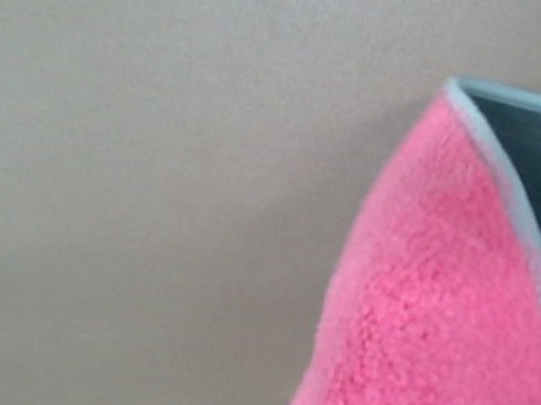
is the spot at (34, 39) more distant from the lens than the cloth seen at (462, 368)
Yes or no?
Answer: yes
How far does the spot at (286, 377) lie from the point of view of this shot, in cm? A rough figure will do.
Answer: 30 centimetres
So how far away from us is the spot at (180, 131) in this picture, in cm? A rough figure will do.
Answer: 29 centimetres
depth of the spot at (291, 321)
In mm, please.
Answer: 293 millimetres
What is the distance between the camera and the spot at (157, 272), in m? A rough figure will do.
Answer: 0.31 metres
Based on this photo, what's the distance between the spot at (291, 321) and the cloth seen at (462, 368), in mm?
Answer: 172 millimetres
